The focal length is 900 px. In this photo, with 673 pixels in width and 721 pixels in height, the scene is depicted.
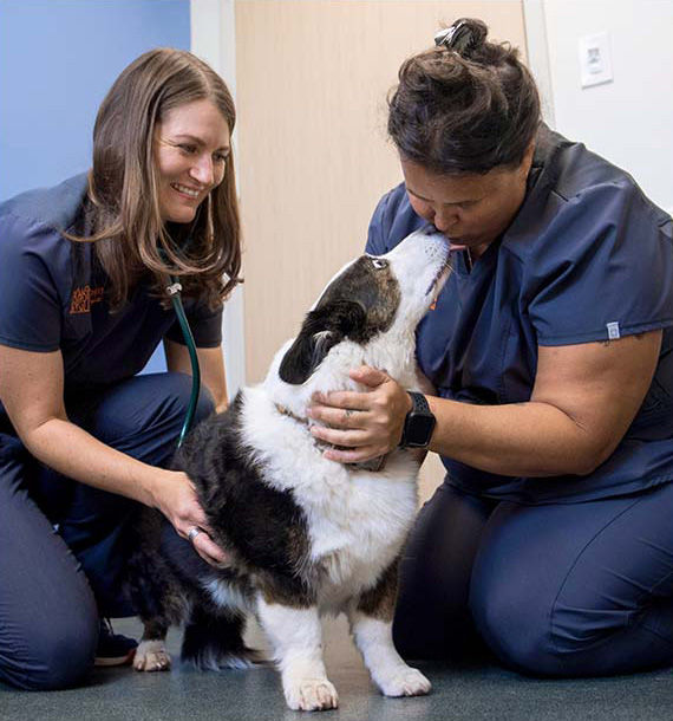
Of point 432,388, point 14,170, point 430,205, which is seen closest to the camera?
point 430,205

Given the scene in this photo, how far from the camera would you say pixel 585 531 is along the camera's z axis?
1.56m

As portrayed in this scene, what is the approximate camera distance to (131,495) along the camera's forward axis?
1666mm

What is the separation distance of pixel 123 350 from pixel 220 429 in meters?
0.41

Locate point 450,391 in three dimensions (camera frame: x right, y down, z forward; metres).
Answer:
(0.23, 0.06, 1.83)

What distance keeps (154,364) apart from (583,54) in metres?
1.81

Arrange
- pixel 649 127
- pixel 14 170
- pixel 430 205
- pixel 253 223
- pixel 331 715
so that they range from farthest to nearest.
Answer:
pixel 253 223, pixel 14 170, pixel 649 127, pixel 430 205, pixel 331 715

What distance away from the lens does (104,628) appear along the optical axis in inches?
77.4

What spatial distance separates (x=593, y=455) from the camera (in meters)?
1.53

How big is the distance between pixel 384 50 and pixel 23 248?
2.03m

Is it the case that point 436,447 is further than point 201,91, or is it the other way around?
point 201,91

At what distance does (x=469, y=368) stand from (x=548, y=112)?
1224 mm

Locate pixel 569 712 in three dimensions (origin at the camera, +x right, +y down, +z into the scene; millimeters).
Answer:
(328, 494, 1271)

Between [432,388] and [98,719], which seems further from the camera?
[432,388]

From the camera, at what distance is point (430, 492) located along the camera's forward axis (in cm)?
307

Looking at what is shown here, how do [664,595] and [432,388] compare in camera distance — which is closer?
[664,595]

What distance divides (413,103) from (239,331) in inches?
92.4

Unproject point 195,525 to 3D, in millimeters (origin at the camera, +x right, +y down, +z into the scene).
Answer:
(-247, 288, 1581)

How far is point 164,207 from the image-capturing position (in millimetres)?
1793

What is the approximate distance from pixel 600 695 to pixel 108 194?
1.25 meters

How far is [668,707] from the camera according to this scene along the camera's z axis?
49.5 inches

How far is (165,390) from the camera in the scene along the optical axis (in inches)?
77.6

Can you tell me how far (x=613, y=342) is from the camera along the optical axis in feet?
4.83
